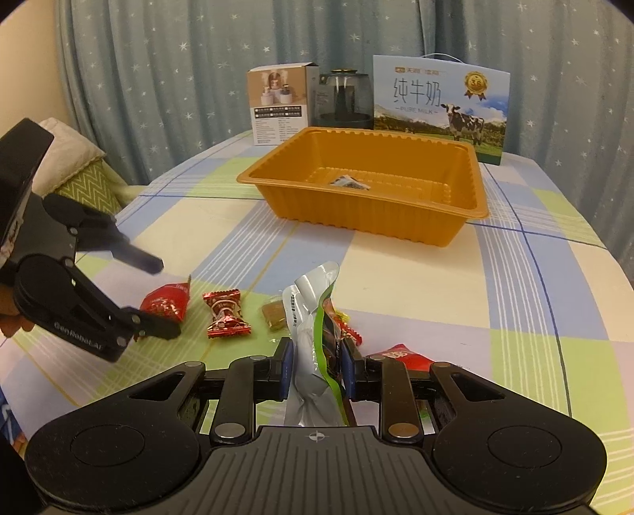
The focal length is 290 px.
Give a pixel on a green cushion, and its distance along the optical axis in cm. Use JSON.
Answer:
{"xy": [91, 178], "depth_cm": 85.2}

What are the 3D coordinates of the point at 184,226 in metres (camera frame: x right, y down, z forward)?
(-0.183, -0.065, 0.376)

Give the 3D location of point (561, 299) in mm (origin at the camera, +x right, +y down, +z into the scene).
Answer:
(253, 26, 229)

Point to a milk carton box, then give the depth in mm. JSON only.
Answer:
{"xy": [440, 103], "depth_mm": 469}

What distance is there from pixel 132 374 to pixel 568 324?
39.6 centimetres

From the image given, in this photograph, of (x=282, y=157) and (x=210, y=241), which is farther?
(x=282, y=157)

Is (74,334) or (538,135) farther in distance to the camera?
(538,135)

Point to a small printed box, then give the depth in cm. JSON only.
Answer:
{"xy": [277, 103], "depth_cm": 56.1}

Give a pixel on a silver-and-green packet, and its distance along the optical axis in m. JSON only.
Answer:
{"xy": [313, 309], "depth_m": 0.138}

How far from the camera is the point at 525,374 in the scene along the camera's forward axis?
17.9cm

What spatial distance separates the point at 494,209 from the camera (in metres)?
0.36

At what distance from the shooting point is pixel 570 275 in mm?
253

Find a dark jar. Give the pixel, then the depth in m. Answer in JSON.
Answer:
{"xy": [345, 99], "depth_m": 0.524}

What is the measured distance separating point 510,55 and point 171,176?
862 millimetres

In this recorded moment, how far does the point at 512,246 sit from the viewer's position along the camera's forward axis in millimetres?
301

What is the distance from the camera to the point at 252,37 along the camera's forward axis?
25.18 inches

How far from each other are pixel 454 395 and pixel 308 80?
2.085 ft

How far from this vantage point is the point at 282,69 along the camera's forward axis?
0.51m

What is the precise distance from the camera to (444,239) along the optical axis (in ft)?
0.96

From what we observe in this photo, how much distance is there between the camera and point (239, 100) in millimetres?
803

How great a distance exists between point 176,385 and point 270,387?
0.03 metres

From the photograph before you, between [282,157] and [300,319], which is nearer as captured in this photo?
[300,319]
